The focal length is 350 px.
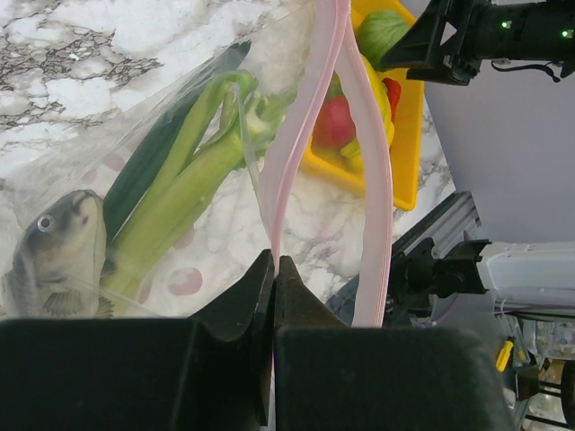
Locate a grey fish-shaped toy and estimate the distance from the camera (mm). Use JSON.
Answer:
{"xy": [54, 256], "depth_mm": 320}

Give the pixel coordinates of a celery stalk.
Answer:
(180,184)

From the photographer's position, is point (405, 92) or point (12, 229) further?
point (405, 92)

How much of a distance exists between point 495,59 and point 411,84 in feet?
0.848

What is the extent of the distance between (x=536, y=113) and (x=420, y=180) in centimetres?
24.4

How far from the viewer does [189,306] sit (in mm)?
402

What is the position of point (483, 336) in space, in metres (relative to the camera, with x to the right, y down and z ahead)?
(0.445, 0.267, 0.800)

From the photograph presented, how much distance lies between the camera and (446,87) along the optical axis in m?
0.757

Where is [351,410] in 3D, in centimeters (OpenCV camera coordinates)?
(0.5, 1.5, 2.8)

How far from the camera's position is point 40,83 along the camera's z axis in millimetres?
338

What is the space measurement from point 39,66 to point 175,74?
137 millimetres

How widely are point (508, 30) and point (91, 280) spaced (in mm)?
500

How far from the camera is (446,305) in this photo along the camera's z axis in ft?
2.364

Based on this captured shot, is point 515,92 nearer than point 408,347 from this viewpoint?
No

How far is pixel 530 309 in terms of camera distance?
0.805 metres

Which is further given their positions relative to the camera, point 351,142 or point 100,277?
point 351,142

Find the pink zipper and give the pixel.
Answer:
(300, 127)

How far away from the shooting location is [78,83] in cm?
35.7

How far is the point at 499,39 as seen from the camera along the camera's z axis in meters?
0.381

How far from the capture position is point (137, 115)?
39.0 cm
